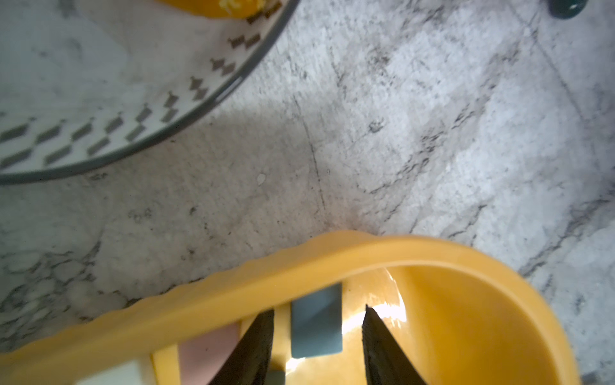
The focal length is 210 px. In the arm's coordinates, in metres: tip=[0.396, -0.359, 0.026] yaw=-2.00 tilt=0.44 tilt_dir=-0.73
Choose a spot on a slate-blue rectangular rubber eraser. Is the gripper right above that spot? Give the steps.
Slate-blue rectangular rubber eraser: at (317, 309)
Going straight down, the gripper lands at: (314, 317)
Error right in the picture ≈ 0.001 m
Error up in the picture ≈ 0.003 m
Picture right, in the arm's axes = (cos(yaw), sin(yaw)) = (cos(-2.00), sin(-2.00)) = (-0.416, -0.909)
Picture up, in the arm's axes = (-sin(yaw), cos(yaw)) = (0.909, -0.416)
Move = error right * picture right + error up * picture up = 0.001 * (-0.416, -0.909) + 0.003 * (0.909, -0.416) = (0.002, -0.002) m
New position = tip + move = (0.396, -0.359) + (0.002, -0.002) = (0.398, -0.361) m
Length of the move = sqrt(0.002^2 + (-0.002)^2) = 0.003 m
Lined up (within 0.02 m)? 0.003 < 0.02, so yes
